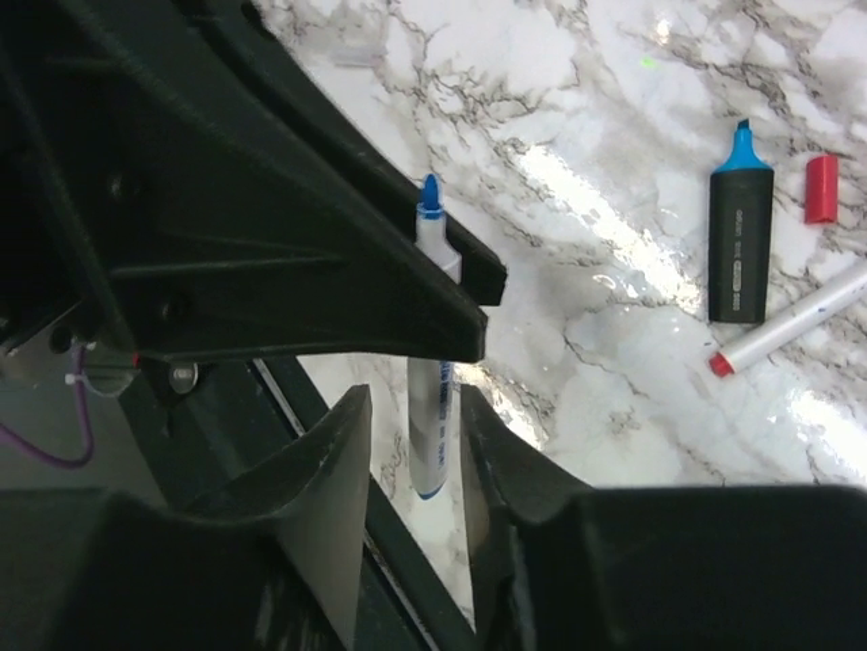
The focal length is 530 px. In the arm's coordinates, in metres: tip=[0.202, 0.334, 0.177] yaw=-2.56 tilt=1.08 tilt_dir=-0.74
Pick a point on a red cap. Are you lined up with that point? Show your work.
Red cap: at (820, 204)
Where the gripper would land if it went straight down: (415, 398)
Gap right in the image ≈ 0.133 m
Gap up in the image ≈ 0.088 m
Image right, in the arm's axes = (cos(yaw), sin(yaw)) = (cos(-2.56), sin(-2.56)) = (-0.836, -0.549)
Image up, in the arm's axes = (-sin(yaw), cos(yaw)) = (0.549, -0.836)
Move = gap right × image right + gap up × image up = 0.133 × (-0.836, -0.549) + 0.088 × (0.549, -0.836) = (-0.063, -0.147) m
Target = tip + move = (0.202, 0.334) + (-0.063, -0.147) = (0.139, 0.187) m
Distance to move = √((-0.063)² + (-0.147)²) = 0.160 m
Lined up (within 0.02 m)? 0.160 ≥ 0.02, so no
